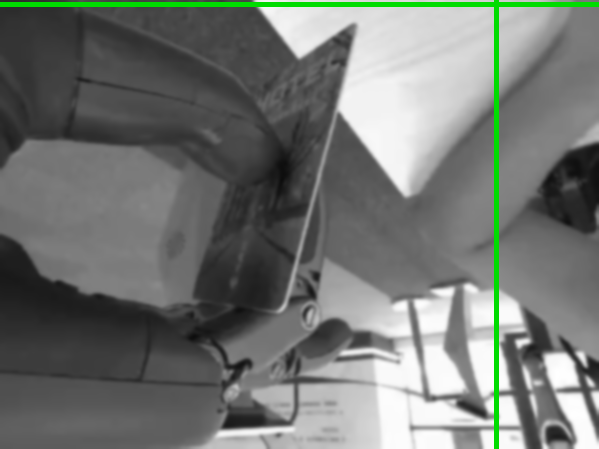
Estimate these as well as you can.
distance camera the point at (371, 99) Approx. 1.2 ft.
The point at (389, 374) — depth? Approx. 18.1 ft.
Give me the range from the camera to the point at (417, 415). Approx. 17.8 ft.
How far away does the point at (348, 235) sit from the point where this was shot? Approx. 8.5 ft.
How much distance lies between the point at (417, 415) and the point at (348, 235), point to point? Approx. 13.0 ft.
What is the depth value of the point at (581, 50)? Approx. 1.0 ft.
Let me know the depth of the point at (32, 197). Approx. 5.9 ft.
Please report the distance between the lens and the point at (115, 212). Approx. 6.6 ft.
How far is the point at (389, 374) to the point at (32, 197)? Approx. 16.2 ft.
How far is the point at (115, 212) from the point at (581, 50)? Approx. 6.7 ft.
